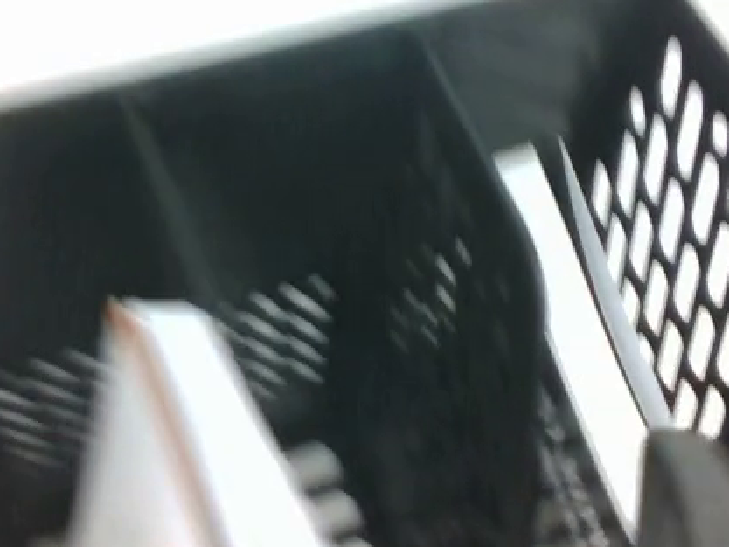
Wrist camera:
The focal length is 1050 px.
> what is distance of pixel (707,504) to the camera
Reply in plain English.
Seen from the camera, pixel (707,504) lies at a depth of 3.6 in.
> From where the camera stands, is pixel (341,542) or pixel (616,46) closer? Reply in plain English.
Of pixel (341,542) and pixel (616,46), nearest the camera position is pixel (616,46).
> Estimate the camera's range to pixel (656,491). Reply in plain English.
Relative to the camera, pixel (656,491) sits at a depth of 4.0 in.
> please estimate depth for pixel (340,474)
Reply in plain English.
From the lens, pixel (340,474) is about 20.8 in away.
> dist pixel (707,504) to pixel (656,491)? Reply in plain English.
Straight-line distance, pixel (707,504) to pixel (656,491): 0.4 in.
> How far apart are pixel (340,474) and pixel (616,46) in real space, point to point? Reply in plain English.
Pixel (340,474) and pixel (616,46) are 10.0 in apart.
